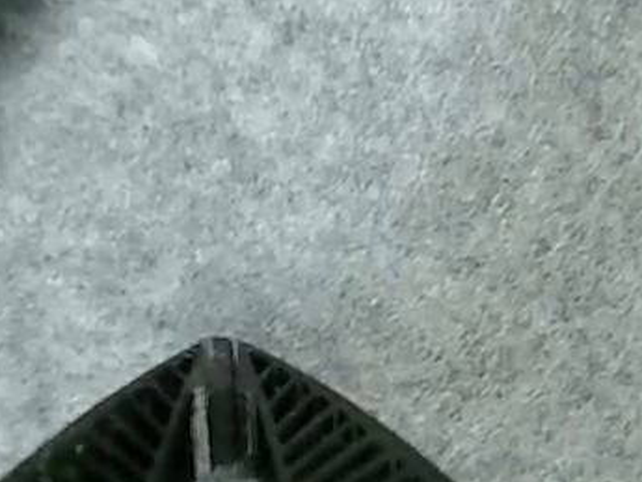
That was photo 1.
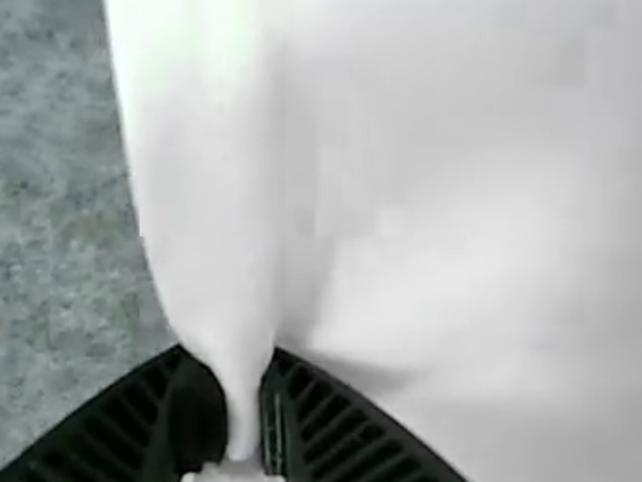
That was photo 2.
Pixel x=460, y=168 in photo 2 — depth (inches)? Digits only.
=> 4.6
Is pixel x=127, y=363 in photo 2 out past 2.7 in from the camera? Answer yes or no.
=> Yes.
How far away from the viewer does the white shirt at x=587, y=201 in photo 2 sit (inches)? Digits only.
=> 4.7
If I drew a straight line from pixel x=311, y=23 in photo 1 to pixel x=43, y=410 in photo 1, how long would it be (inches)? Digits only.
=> 2.8
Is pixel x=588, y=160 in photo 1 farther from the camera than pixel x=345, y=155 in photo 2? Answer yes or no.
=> Yes.
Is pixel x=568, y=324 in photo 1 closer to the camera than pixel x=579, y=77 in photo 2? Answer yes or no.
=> No.
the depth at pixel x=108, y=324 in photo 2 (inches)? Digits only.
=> 5.0
